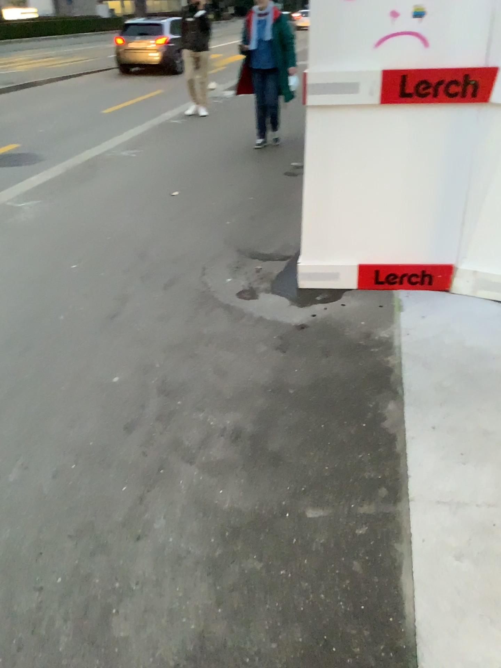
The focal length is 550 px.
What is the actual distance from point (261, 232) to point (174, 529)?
2.65 m

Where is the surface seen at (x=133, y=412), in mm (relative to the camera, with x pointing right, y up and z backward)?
(-471, -346, -2240)

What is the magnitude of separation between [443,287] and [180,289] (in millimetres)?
1473

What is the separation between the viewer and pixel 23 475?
6.42 ft

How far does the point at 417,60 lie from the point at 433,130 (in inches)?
12.8

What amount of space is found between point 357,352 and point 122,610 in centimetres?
149

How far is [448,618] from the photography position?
4.61 ft

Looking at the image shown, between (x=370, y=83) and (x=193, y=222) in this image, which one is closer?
(x=370, y=83)

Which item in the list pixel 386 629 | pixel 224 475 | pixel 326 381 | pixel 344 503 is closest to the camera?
pixel 386 629

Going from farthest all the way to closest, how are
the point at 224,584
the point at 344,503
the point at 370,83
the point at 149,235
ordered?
the point at 149,235
the point at 370,83
the point at 344,503
the point at 224,584

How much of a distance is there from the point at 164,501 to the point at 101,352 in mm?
1062

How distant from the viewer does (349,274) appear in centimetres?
308

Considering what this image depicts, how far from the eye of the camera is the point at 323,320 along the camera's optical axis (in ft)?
9.20

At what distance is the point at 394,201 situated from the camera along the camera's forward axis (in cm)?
285

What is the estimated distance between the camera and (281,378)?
2.38 m

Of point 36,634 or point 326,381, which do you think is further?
point 326,381

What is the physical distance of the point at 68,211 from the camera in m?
4.66

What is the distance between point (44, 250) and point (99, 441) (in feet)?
7.52

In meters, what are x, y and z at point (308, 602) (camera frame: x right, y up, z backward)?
(0.16, -0.73, -1.47)

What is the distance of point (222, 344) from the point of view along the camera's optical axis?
266 centimetres

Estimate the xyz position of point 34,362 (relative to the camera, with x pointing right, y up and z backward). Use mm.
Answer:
(-1020, -170, -2617)

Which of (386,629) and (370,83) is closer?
(386,629)

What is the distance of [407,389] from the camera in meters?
2.27
